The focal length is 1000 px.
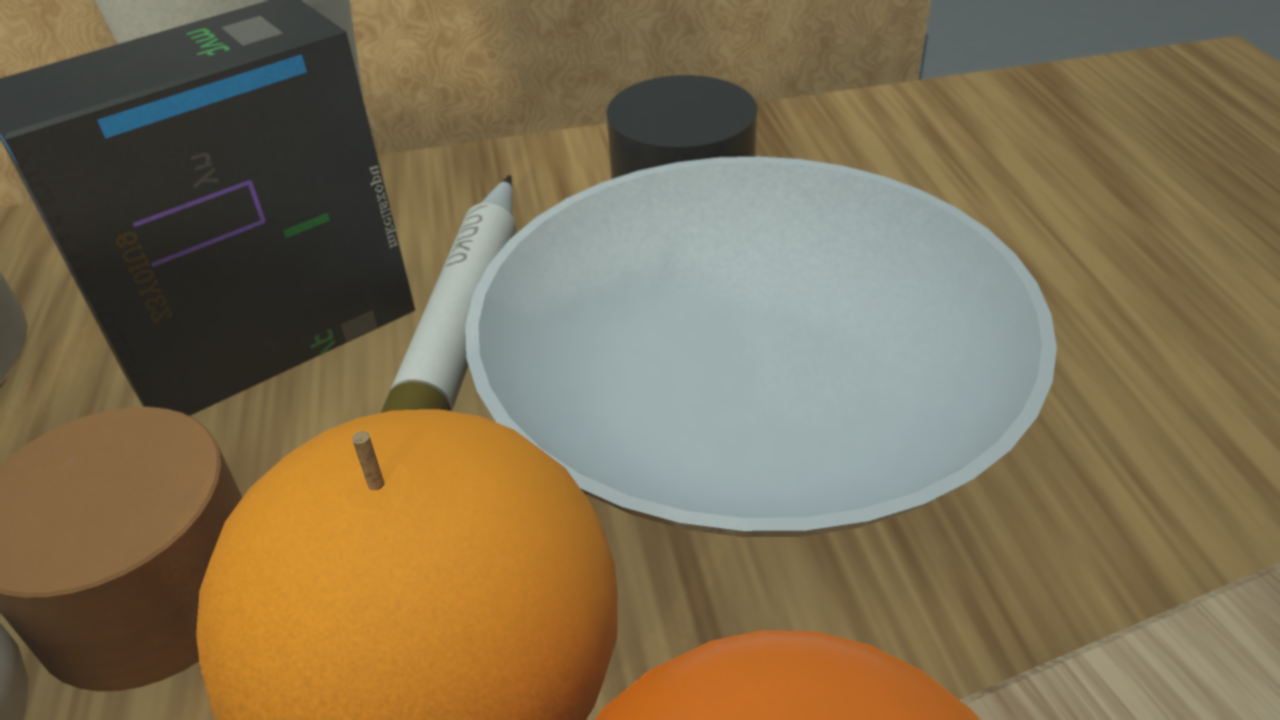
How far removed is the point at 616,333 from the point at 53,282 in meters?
0.177

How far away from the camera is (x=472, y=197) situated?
1.075 ft

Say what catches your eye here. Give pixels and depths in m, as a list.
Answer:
- cylinder (112, 544): 0.183 m
- box (213, 198): 0.229 m

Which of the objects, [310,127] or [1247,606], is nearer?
[1247,606]

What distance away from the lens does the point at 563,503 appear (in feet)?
0.523

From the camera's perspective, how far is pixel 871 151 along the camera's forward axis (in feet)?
1.109

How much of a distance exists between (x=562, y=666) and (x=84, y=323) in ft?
0.687

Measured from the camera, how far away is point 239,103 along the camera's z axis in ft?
0.726

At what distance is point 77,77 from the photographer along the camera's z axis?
0.214 m

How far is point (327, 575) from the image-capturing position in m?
0.140

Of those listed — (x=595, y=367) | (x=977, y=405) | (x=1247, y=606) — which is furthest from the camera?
(x=595, y=367)

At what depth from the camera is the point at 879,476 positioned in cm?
22.0

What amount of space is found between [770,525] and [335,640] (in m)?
0.081

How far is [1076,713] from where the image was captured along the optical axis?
0.172 m

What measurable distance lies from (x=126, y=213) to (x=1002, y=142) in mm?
268

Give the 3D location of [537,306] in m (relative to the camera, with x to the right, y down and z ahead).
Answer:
(-0.026, -0.014, 0.254)

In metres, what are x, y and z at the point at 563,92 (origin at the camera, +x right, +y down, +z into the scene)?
(-0.050, -0.176, 0.656)

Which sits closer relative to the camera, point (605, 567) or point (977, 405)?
point (605, 567)
